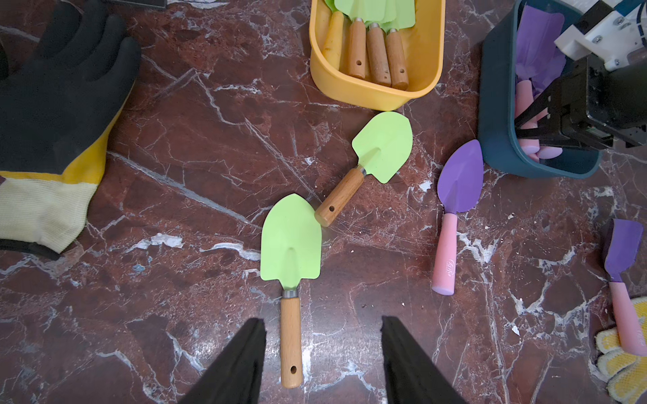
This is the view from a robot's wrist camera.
<question>If the yellow box at 423,38 swapped spots with whatever lies at the centre of the frame, would the yellow box at 423,38 head right or left?
(A) right
(B) left</question>
<answer>B</answer>
<question>With one ping from a sonar on the camera, would it pick up the echo off the black glove at 64,97 after the one off the pointed green shovel at 382,142?
(A) yes
(B) no</question>
<answer>B</answer>
<question>Turning the picture 90 degrees anticlockwise into portrait, which half would hold the purple shovel at 461,175, the bottom or top?
(A) bottom
(B) top</question>
<answer>B</answer>
<question>Counting objects from the left edge of the photo, would the black glove at 64,97 be counted before the purple shovel at 461,175?
(A) no
(B) yes</question>
<answer>B</answer>
<question>For an arm entering from the left edge of the camera's view, which of the black glove at 64,97 or the pointed green shovel at 382,142 is first in line?
(A) the pointed green shovel
(B) the black glove</question>
<answer>B</answer>
